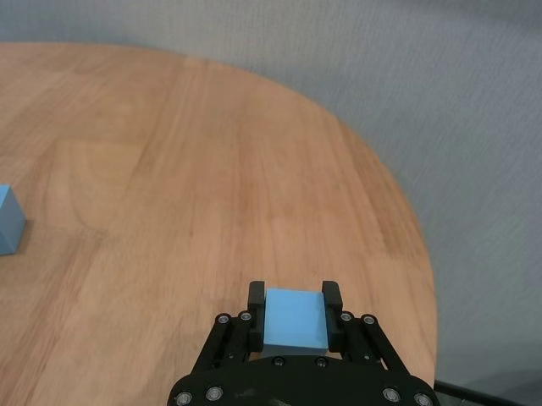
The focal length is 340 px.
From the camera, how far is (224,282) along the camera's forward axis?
205 millimetres

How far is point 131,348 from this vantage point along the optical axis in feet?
0.552

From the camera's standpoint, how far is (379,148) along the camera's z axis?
0.505 metres

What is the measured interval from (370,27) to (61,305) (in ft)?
1.394

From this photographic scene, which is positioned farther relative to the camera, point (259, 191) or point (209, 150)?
point (209, 150)

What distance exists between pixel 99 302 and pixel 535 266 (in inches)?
27.23

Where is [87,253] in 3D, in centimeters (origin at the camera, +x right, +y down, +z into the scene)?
(-11.4, 3.0, 20.7)

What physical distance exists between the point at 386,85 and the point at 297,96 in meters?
0.126

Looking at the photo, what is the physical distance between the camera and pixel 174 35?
46.4cm

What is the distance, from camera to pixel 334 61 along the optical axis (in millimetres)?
440

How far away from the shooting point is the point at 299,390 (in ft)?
0.337

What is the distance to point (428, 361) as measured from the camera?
0.184 m

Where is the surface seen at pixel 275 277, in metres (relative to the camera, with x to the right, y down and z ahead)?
(0.003, 0.046, 0.213)

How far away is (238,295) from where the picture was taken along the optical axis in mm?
200

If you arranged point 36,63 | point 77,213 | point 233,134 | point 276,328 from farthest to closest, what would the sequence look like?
point 36,63
point 233,134
point 77,213
point 276,328

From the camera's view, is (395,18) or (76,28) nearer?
(395,18)

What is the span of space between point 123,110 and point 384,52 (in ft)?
1.052

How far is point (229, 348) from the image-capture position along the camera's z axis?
0.123m

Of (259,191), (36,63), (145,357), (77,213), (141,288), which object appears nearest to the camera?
(145,357)

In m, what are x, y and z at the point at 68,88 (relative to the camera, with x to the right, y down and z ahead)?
(-0.219, -0.126, 0.357)

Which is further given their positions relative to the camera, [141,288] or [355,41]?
[355,41]

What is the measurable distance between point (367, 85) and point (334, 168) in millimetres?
201

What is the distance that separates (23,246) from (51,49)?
0.344m
